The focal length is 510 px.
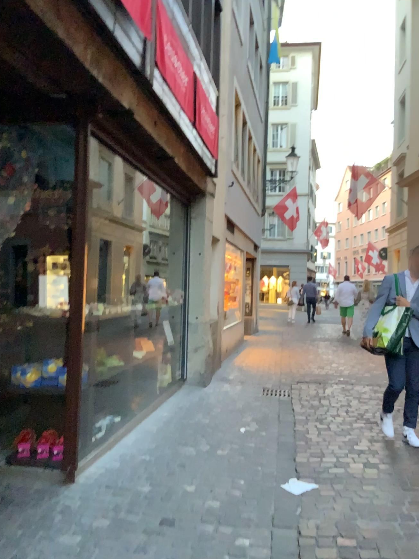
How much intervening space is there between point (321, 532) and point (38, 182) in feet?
10.9

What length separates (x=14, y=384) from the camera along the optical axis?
11.8 feet

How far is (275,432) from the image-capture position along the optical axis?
4.81 meters

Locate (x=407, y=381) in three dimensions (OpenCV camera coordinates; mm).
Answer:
(1732, 893, 4497)

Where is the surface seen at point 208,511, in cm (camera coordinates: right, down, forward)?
(-1, 138, 310)

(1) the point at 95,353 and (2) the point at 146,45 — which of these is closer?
(2) the point at 146,45

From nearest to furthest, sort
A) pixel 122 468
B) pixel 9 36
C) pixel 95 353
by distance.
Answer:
1. pixel 9 36
2. pixel 122 468
3. pixel 95 353

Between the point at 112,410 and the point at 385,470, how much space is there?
2339mm

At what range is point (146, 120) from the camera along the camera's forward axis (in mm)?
4124

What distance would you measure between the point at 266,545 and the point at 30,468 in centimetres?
177

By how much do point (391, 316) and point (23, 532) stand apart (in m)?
3.21

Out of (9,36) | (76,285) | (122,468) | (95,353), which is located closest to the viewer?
(9,36)

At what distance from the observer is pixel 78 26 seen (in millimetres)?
2780

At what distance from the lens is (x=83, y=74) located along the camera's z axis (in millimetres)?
3020

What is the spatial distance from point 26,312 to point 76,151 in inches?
48.1

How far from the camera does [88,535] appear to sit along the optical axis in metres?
2.73

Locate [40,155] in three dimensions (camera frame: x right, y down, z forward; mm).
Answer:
(-1299, -948, 3947)

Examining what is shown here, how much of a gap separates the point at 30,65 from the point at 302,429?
3817 mm

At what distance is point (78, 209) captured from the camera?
3.41 m

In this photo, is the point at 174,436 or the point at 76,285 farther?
the point at 174,436

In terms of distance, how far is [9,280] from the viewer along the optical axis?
396 cm

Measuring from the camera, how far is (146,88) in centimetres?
395
